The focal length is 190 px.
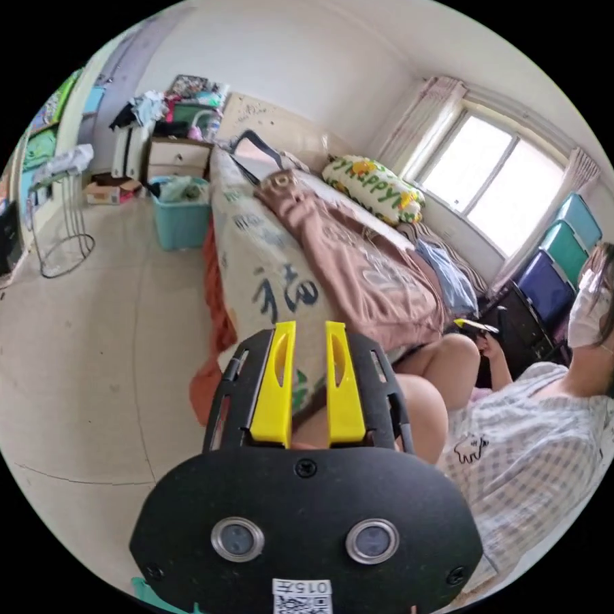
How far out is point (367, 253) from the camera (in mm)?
535

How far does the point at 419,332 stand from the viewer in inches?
17.26

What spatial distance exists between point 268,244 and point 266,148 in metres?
1.691

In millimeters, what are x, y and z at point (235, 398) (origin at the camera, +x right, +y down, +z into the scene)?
(-30, 37, 70)

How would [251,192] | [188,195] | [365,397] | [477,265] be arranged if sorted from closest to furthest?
[365,397] → [251,192] → [188,195] → [477,265]

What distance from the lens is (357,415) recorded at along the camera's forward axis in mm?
63

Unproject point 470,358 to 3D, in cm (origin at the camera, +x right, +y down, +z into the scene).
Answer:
(47.9, 14.4, 42.4)

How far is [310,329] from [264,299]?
8.5 cm

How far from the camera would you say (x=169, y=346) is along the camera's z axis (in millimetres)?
595

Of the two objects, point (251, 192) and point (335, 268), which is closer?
point (335, 268)

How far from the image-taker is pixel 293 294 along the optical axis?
11.37 inches

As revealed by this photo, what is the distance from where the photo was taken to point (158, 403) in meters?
0.454

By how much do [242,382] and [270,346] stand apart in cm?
2.6

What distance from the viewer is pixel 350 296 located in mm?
321

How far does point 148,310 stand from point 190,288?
22.7 cm

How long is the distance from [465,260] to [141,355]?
8.265 feet

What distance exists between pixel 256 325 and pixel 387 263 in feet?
1.526

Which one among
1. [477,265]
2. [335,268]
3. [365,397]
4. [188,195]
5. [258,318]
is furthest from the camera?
[477,265]

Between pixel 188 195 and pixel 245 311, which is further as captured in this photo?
pixel 188 195

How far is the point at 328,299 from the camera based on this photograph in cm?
29.2

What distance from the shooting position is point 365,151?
2.161m

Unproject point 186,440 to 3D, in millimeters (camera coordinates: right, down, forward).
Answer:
(-373, 400, 423)

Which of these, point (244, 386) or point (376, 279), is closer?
point (244, 386)
